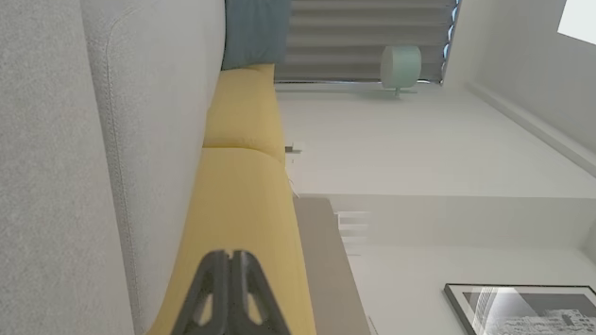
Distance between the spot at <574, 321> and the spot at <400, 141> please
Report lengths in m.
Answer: 1.31 meters
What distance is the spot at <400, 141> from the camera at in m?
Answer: 2.88 meters
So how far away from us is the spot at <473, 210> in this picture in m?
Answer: 2.34 meters
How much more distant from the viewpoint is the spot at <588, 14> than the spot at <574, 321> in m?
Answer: 0.88 meters
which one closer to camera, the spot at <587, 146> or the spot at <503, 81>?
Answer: the spot at <587, 146>
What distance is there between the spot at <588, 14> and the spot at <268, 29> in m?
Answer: 1.75 meters
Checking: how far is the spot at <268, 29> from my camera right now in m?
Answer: 2.85 meters
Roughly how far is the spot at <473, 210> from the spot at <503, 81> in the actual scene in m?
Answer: 1.65 meters
